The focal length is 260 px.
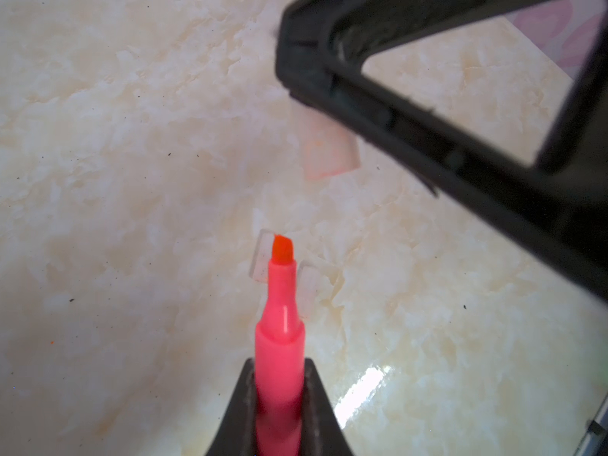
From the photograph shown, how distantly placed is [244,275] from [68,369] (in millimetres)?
130

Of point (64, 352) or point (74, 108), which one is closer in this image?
point (64, 352)

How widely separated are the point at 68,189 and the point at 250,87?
0.184 metres

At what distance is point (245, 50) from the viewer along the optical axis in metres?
0.268

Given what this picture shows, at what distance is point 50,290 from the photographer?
0.165 metres

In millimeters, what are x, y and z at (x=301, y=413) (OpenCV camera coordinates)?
(-1, 48, 71)

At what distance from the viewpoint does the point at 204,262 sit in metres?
0.196

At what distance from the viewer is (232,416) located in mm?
60

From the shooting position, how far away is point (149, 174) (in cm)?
20.6

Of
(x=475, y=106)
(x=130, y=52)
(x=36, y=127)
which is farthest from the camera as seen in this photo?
(x=475, y=106)

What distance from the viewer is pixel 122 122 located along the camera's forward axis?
0.213 m

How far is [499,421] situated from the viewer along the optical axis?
0.704 ft

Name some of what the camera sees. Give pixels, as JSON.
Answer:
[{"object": "pink-red pen", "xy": [279, 335]}]

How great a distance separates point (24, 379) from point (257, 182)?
0.206 m

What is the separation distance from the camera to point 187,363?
173mm

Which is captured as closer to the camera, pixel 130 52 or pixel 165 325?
pixel 165 325

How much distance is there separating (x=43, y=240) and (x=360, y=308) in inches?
9.84

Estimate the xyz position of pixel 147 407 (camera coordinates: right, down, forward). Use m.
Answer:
(-0.104, 0.112, 0.160)
